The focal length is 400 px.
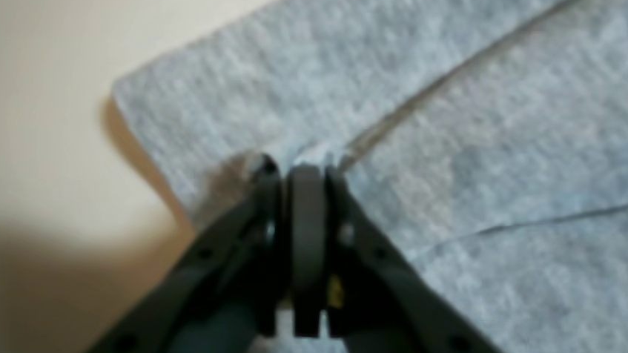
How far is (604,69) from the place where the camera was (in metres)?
0.119

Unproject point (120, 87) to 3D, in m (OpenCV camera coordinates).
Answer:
(-0.069, -0.032, 0.144)

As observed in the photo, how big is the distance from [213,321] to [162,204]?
0.091 m

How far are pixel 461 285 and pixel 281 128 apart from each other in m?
0.083

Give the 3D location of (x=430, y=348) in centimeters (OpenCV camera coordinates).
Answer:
(1.8, 2.6, 6.0)

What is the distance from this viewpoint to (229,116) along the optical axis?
142 millimetres

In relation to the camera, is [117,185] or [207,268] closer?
[207,268]

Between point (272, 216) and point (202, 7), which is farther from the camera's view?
point (202, 7)

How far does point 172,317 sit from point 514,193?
0.109 m

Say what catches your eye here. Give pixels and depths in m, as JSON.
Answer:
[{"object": "T-shirt", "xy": [520, 90], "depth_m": 0.124}]

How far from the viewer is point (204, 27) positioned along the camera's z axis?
0.139 metres

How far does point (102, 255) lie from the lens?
0.166m

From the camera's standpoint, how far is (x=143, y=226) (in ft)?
0.523

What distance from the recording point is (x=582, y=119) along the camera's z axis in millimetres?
122

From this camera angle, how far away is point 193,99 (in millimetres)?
142

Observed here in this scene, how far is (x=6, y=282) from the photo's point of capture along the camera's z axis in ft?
0.585

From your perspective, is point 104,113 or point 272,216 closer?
point 272,216
